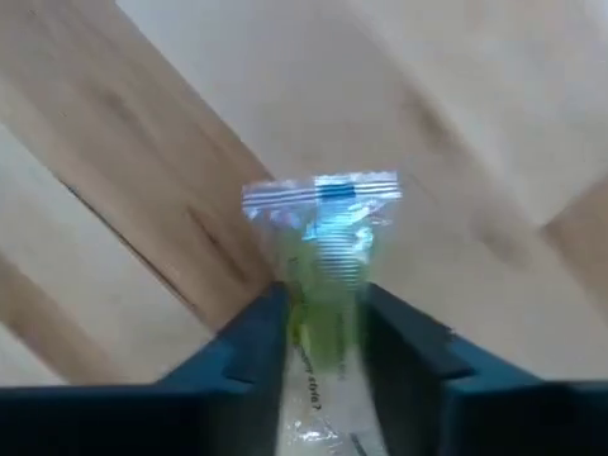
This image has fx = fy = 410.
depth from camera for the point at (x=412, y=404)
7.1 cm.
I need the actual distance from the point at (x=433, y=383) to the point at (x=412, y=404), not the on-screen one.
1.1 cm.
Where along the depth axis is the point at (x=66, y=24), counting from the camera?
10.4 cm.
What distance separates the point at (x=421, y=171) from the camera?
11.4 cm.
